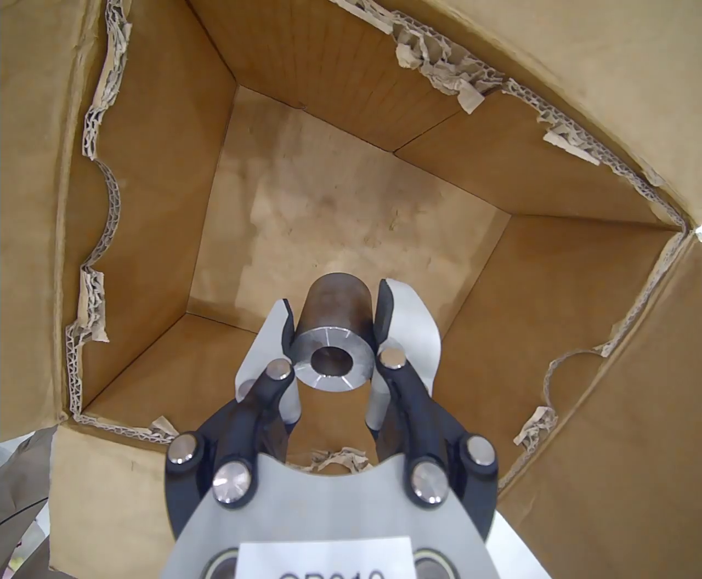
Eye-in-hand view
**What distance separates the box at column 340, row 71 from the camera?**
145 mm

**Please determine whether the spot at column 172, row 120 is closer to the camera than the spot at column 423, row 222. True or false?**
true

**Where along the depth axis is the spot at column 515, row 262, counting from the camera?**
260 mm

